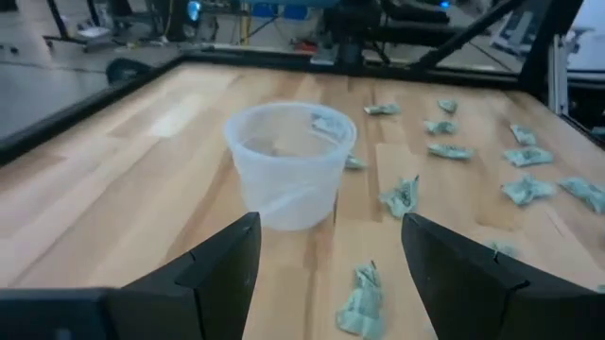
If the translucent whitish cup located at (290, 138) is dragged toward the green sachet located at (579, 187), which side of the translucent whitish cup located at (290, 138) trails, right or left?
left
To slide the green sachet located at (579, 187) to the nearest side edge of the photo, which way should it move, right or left?
right
